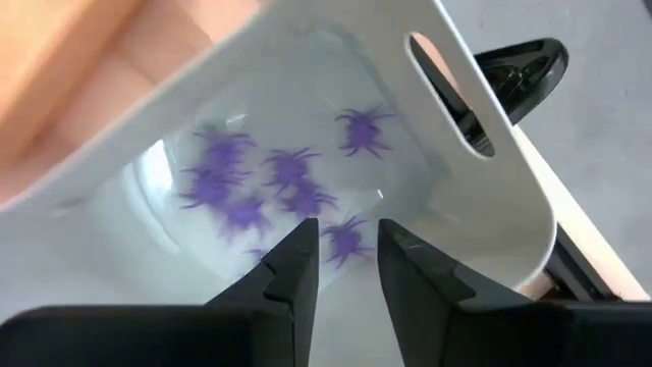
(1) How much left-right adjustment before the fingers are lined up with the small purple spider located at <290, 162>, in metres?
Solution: Looks like 0.028 m left.
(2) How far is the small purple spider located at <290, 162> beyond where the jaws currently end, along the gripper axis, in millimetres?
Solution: Approximately 76 mm.
